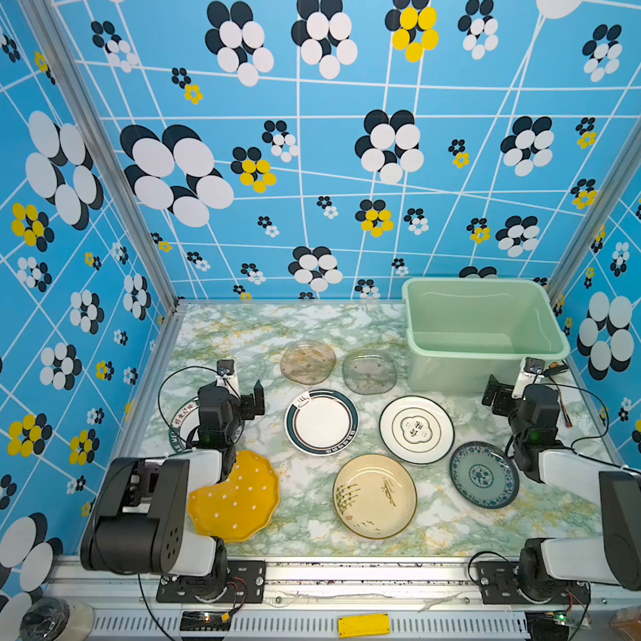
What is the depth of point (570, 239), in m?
1.09
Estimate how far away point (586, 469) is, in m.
0.55
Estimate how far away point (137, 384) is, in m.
1.09
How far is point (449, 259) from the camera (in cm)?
115.4
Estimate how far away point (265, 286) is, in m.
1.22
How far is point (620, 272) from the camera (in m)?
0.96
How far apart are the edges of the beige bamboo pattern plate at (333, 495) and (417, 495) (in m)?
0.18
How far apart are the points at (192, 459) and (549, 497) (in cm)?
74.8
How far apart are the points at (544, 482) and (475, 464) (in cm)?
25.0
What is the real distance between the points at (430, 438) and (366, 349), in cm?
30.6
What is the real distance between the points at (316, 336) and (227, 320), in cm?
27.7
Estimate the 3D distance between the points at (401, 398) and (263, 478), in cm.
38.1
